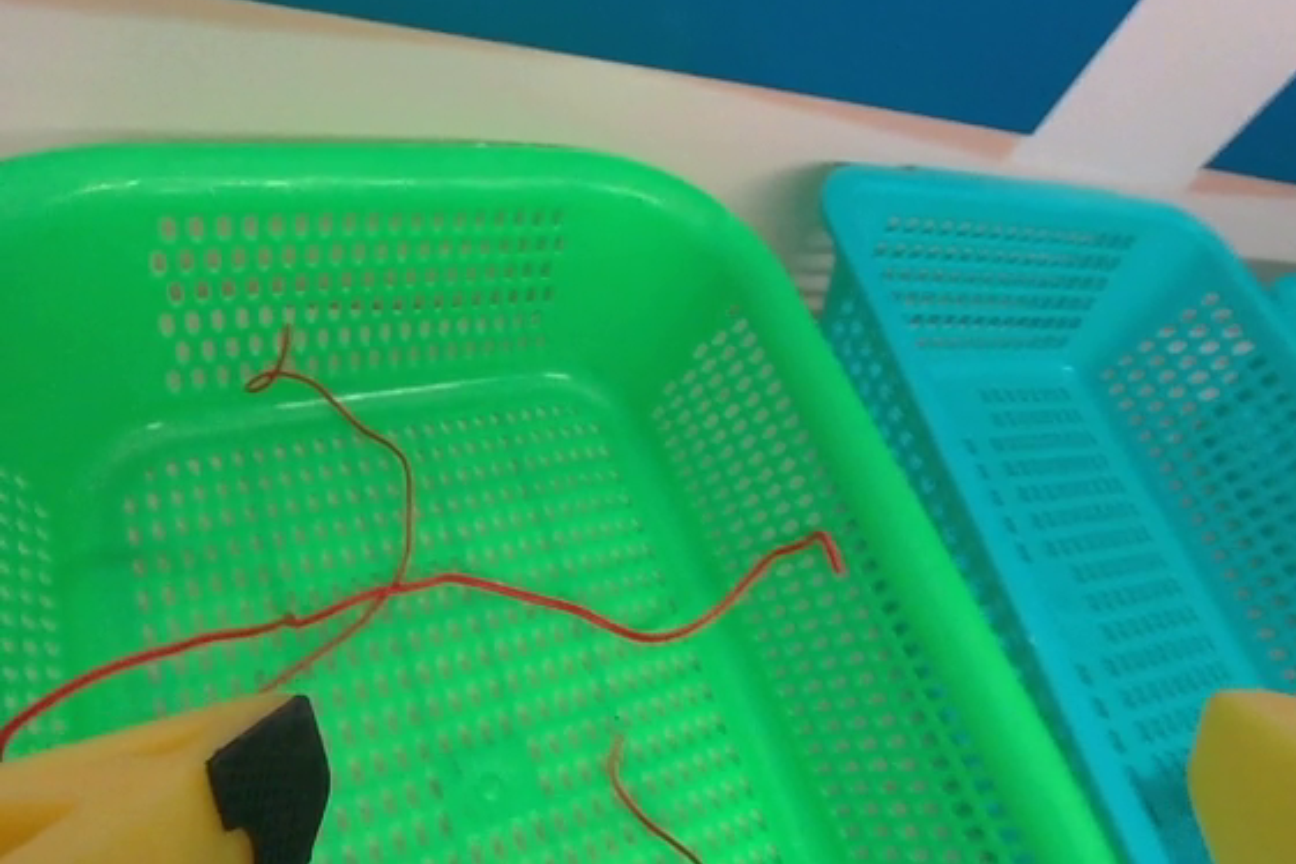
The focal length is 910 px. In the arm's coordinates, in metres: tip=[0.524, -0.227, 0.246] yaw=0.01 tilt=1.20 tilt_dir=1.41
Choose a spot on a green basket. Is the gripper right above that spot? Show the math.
Green basket: pixel (617, 403)
Where the gripper would land: below the picture
Error right in the picture: about 0.026 m
Error up in the picture: about 0.214 m
Picture right, in the arm's axes = (cos(yaw), sin(yaw)) = (cos(0.01), sin(0.01)) = (1.000, 0.010)
Picture up, in the arm's axes = (-sin(yaw), cos(yaw)) = (-0.010, 1.000)
Move = error right * picture right + error up * picture up = 0.026 * (1.000, 0.010) + 0.214 * (-0.010, 1.000) = (0.024, 0.214) m
Goal = tip + move = (0.524, -0.227) + (0.024, 0.214) = (0.548, -0.013) m
Distance to move = sqrt(0.024^2 + 0.214^2) = 0.215 m
Lined up (within 0.02 m)? 0.215 >= 0.02, so no
